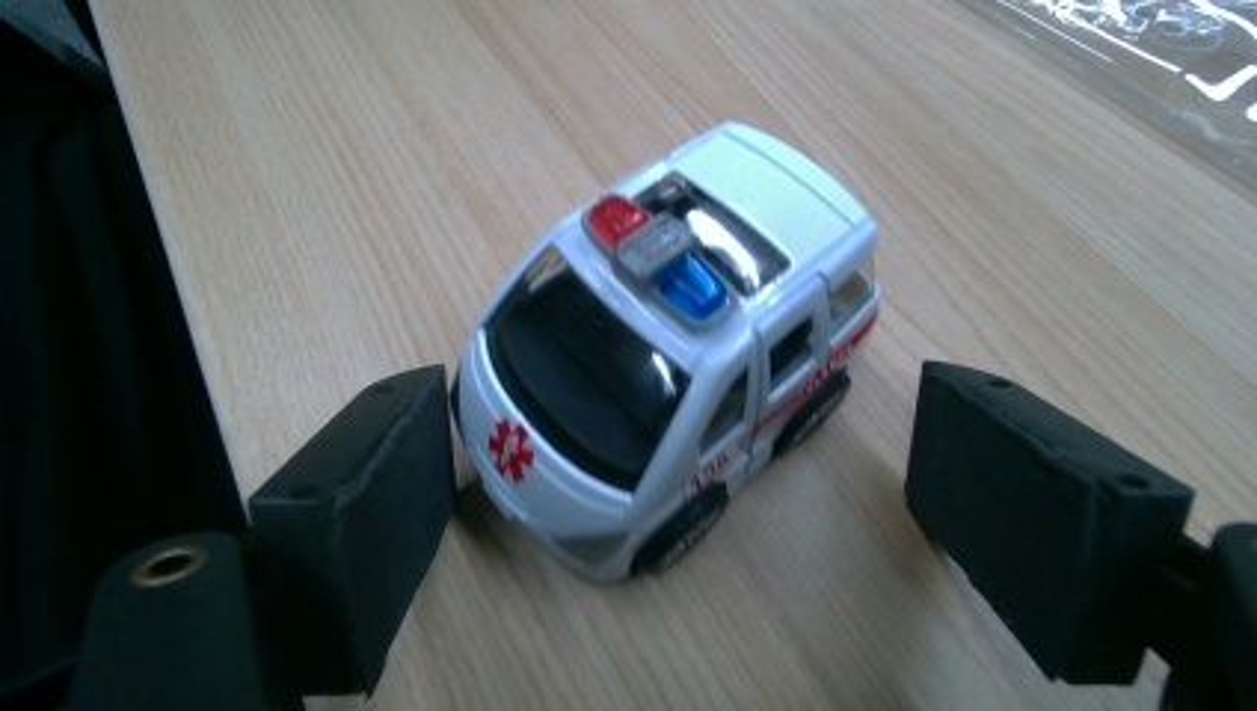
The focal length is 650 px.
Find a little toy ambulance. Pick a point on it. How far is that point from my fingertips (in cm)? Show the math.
Where the fingertips would meet: pixel (678, 392), depth ≈ 11.2 cm
Little toy ambulance: pixel (674, 327), depth ≈ 8.4 cm
Forward = object depth - fingertip depth = 8.4 - 11.2 = -2.8 cm
Right of the fingertips ≈ -0.3 cm
Down from the fingertips ≈ -1.0 cm
Total distance = sqrt(forward^2 + right^2 + down^2) = sqrt((-2.8)^2 + (-0.3)^2 + (-1.0)^2) = 3.0 cm
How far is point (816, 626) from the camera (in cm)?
9.4
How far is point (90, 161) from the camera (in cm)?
15.7
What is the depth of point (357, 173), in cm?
14.1
